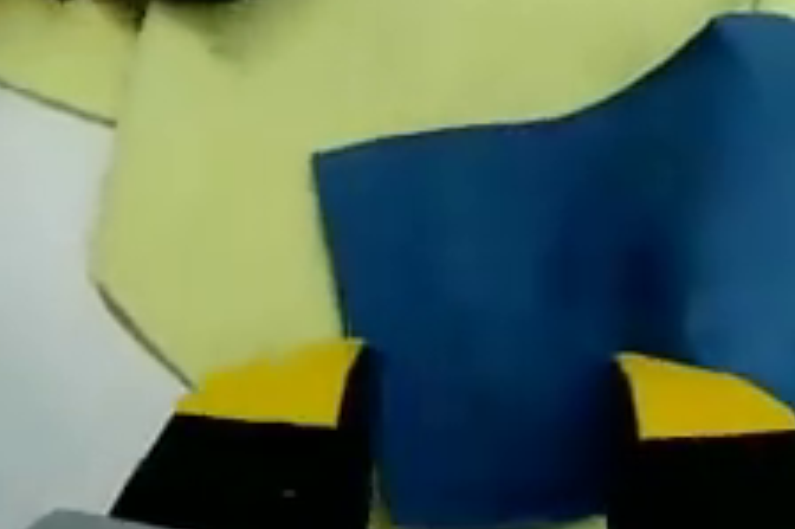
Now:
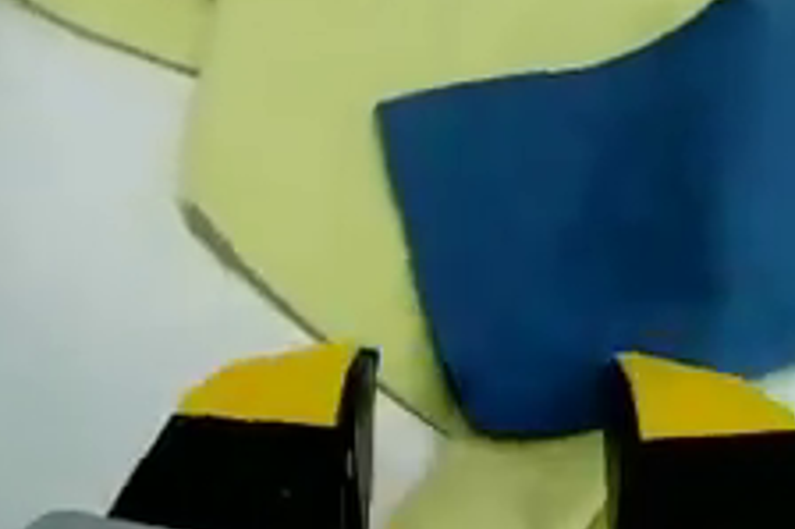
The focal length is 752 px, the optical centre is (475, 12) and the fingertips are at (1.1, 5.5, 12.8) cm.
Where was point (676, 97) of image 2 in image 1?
[644, 147]
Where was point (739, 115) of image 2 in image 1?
[714, 165]
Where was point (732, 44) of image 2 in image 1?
[708, 86]
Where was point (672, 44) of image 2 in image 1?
[643, 90]
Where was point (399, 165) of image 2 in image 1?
[336, 226]
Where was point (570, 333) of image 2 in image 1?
[521, 411]
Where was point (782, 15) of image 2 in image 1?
[762, 54]
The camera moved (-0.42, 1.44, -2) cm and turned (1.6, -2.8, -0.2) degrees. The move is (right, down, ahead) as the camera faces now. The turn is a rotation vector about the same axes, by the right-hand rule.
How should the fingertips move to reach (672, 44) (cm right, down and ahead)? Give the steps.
Match in image 1: (643, 90)
Lens distortion: small
With the camera's turn undone = (643, 90) rotated by (-1.6, 2.8, 0.2) degrees = (682, 113)
Parallax in y = 113 − 44 = 69 px
Pixels from centre = 113 − 12 = 101 px
Depth = (focal length × move down − pixels from centre × move ahead) / parallax = (752 × 1.44 − 101 × (-2)) / 69 = (1082.88 − (-202)) / 69 = 1284.88 / 69 = 18.6 cm
Right of the camera = (x − centre x) × depth / focal length = (672 − 475) × 18.6 / 752 = 4.9 cm
Down from the camera = (y − centre y) × depth / focal length = (44 − 12) × 18.6 / 752 = 0.8 cm
Offset = (right, down, depth) − fingertips = (4.9, 0.8, 18.6) − (1.1, 5.5, 12.8) = (3.8, -4.7, 5.8) cm
Between the fingers? no
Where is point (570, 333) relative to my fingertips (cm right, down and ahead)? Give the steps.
Match in image 1: (521, 411)
Lens distortion: too large to triangulate
Depth ≈ 13.5 cm
Right of the camera ≈ 1.8 cm
Down from the camera ≈ 6.2 cm
Offset = (right, down, depth) − fingertips = (1.8, 6.2, 13.5) − (1.1, 5.5, 12.8) = (0.7, 0.7, 0.7) cm
Between the fingers? maybe
